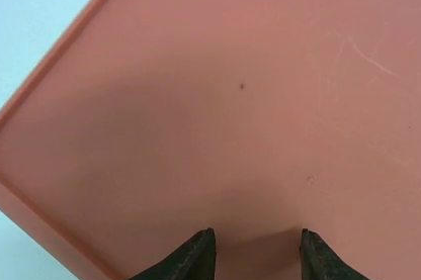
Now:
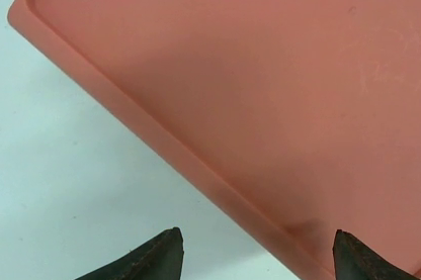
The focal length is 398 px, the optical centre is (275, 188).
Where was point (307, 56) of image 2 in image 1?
[267, 187]
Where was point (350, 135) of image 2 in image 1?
hidden
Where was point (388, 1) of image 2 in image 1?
[349, 136]
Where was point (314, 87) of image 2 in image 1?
[275, 217]
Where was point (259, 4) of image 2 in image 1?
[218, 136]
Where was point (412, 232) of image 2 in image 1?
out of view
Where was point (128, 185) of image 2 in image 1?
hidden
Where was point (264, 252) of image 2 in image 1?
out of view
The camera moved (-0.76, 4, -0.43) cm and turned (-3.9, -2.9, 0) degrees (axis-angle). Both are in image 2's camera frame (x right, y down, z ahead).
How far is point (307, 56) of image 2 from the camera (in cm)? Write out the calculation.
Match in image 1: (267, 187)
Lens distortion: small
With the camera's turn undone = (267, 187) rotated by (3.9, 2.9, 0) degrees = (287, 160)
Shift in y = 160 - 56 = 104 px
Pixels from centre = 160 - 188 = -28 px
Depth = (focal length * move down - pixels from centre * move ahead) / shift = (398 * 4 - (-28) * (-0.43)) / 104 = (1592 - 12.04) / 104 = 1579.96 / 104 = 15.2 cm
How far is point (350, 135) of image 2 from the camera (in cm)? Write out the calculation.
Match in image 1: hidden, so can't triangulate
Estimated depth ~ 15.8 cm
